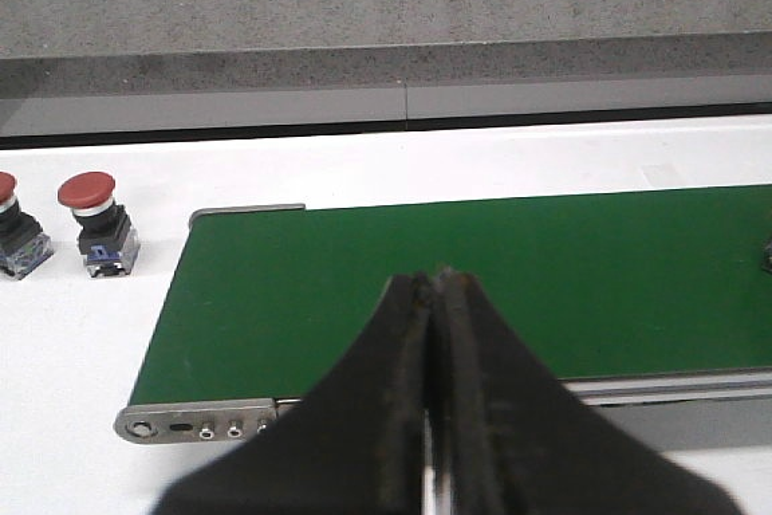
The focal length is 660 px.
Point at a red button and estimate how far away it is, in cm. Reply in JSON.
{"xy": [87, 189], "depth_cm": 47.2}
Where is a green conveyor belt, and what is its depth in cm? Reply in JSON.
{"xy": [645, 282], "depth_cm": 39.5}
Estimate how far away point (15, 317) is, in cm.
47.4
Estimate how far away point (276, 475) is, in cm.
6.0
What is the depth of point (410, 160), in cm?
61.8
